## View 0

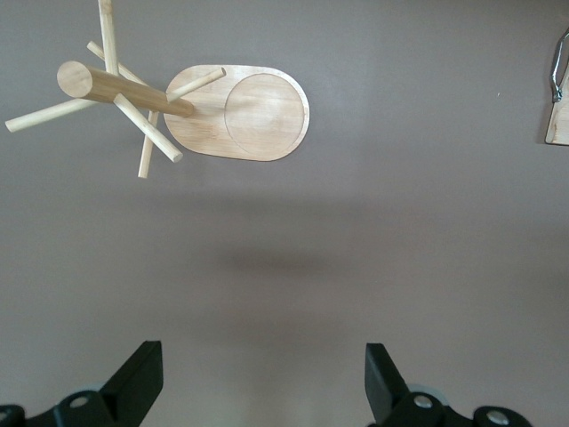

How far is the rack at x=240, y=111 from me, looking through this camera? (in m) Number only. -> 0.510
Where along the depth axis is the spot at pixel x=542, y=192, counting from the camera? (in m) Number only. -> 0.552
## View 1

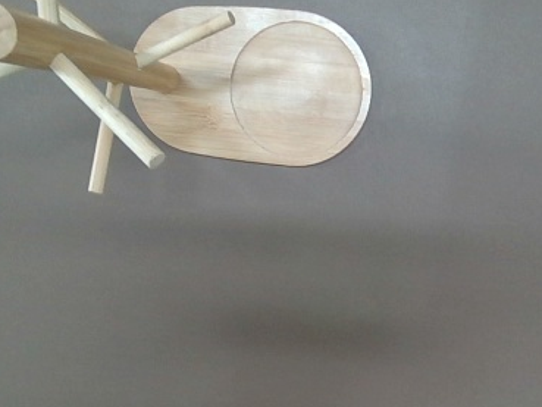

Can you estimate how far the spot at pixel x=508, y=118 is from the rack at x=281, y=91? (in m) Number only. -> 0.211
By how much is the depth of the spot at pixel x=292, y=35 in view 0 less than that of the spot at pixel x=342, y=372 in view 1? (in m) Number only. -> 0.075
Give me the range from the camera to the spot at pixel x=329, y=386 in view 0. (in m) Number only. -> 0.636
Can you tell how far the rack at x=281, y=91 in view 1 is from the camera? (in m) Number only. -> 0.525
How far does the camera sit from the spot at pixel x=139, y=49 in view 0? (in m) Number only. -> 0.494
